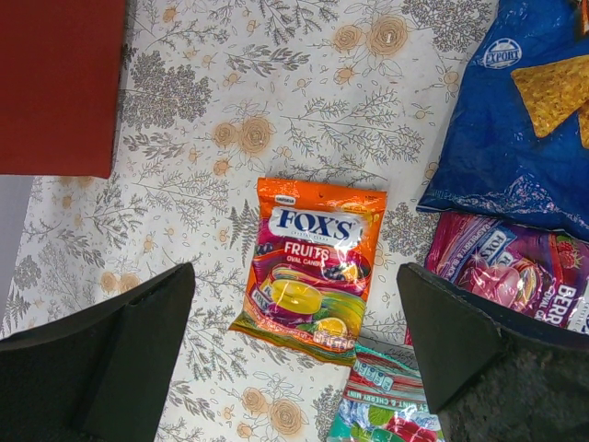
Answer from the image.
What distance separates point column 322, row 390 from the camera?
a. 0.13 meters b. 0.37 meters c. 0.65 meters d. 0.22 meters
b
Point column 80, row 289 to point column 139, row 23, how far?
a. 0.23 meters b. 0.38 meters c. 0.08 meters d. 0.14 meters
b
nearer the camera? point column 139, row 23 or point column 400, row 249
a. point column 139, row 23 b. point column 400, row 249
b
How far is it from point column 60, row 141 over to point column 322, row 390?
a. 0.41 meters b. 0.82 meters
a
How far is point column 243, row 281 from where the picture was taken?
a. 0.78 meters b. 0.41 meters
b
Estimate the camera's range to point column 80, row 289.
a. 1.02 meters b. 0.26 meters c. 0.52 meters
c
